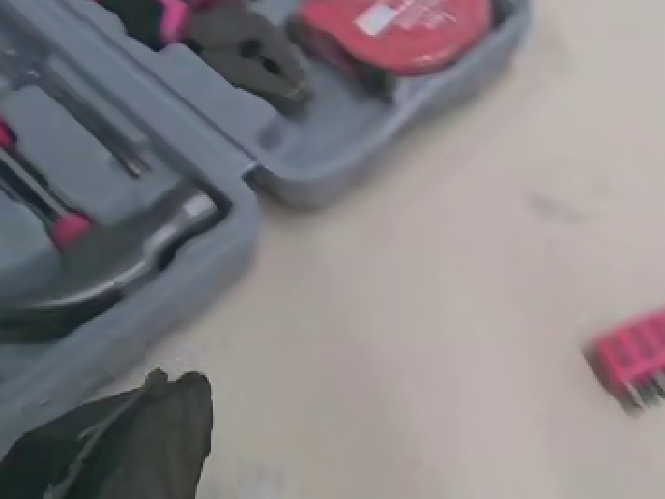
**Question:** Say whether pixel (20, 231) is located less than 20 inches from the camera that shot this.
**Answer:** yep

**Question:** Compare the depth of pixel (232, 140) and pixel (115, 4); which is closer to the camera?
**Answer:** pixel (232, 140)

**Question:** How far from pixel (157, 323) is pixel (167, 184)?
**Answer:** ~2.0 inches

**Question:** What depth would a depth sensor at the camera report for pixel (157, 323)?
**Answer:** ~8.7 inches

